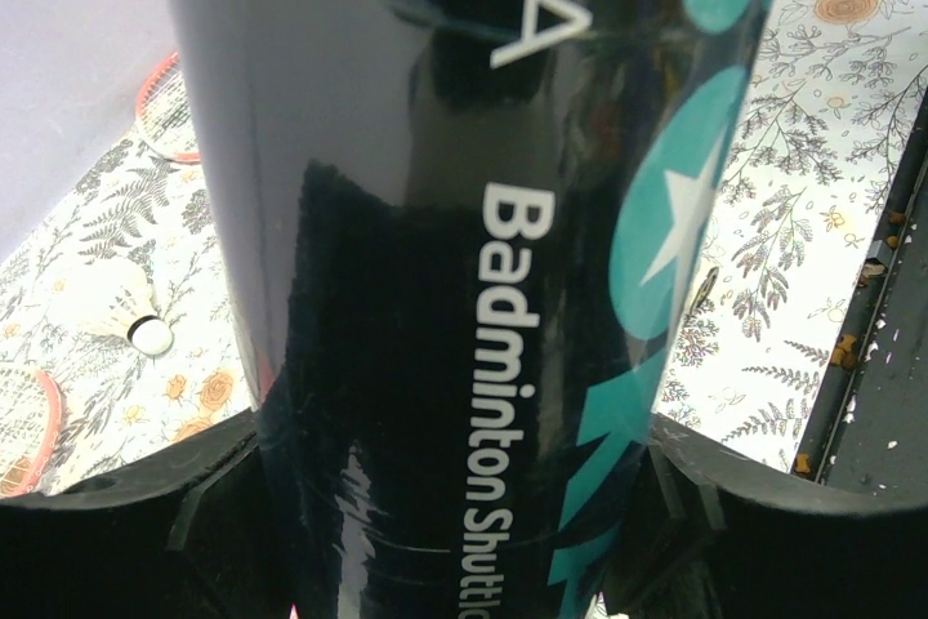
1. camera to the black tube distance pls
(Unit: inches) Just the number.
2.1
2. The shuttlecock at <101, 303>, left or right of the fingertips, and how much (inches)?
left 10.9
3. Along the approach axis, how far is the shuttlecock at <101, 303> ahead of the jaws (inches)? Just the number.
7.6
